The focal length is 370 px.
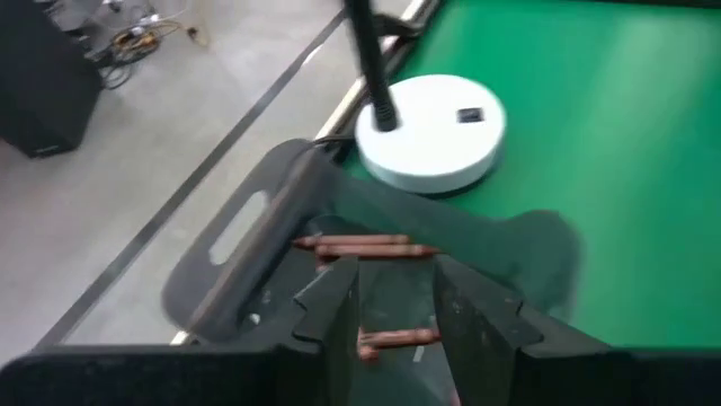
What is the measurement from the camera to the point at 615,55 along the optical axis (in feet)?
1.180

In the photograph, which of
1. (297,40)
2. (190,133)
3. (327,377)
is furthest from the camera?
(297,40)

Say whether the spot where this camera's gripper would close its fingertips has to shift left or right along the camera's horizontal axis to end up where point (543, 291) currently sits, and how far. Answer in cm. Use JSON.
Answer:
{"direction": "right", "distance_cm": 9.2}

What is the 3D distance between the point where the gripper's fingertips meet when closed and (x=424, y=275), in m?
0.160

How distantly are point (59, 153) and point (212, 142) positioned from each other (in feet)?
2.765

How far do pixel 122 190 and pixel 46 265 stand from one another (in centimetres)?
39.7

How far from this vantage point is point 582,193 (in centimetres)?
28.1

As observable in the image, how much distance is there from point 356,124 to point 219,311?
7.68 inches

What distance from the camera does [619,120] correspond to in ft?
1.033

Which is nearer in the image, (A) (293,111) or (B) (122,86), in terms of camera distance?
(A) (293,111)

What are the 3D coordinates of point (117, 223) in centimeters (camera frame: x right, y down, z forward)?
(-101.4, 7.2, 149.1)

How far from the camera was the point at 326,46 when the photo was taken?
198.9 centimetres

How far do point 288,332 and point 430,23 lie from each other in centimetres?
45.9

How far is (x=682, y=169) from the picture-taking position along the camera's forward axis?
278mm

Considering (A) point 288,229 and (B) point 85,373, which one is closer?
(B) point 85,373

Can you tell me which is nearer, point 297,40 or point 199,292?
point 199,292

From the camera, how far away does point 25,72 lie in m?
1.625

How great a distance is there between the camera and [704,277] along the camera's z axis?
232 mm

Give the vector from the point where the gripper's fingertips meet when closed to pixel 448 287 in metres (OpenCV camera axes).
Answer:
(0.010, 0.000, -0.022)

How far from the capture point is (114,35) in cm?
237.0

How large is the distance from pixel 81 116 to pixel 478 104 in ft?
7.462

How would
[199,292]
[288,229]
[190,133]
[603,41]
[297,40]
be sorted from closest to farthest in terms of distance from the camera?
[199,292]
[288,229]
[603,41]
[190,133]
[297,40]

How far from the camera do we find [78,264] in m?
1.404

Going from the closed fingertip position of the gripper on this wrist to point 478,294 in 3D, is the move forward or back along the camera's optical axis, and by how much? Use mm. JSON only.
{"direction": "back", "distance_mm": 32}

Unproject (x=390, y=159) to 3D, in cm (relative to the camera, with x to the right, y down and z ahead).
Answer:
(2.1, -3.7, 29.3)

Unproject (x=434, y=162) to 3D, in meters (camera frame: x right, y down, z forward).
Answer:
(0.055, -0.034, 0.284)

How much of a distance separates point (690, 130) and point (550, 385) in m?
0.356
